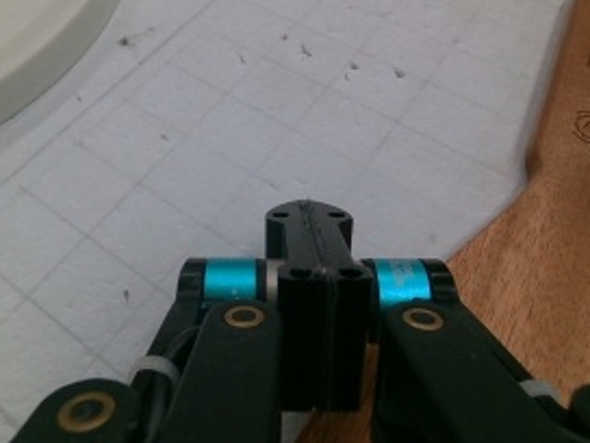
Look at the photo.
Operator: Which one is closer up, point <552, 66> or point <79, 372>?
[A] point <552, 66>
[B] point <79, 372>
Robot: B
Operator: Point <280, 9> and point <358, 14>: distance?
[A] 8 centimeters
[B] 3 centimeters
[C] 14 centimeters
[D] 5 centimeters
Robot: B
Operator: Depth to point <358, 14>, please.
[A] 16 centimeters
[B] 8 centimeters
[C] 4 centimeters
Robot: A
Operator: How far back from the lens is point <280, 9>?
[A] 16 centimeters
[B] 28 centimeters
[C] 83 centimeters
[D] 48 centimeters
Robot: A
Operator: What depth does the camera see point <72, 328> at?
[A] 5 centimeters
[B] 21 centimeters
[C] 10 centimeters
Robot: C
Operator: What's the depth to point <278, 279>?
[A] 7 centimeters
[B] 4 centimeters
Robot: A
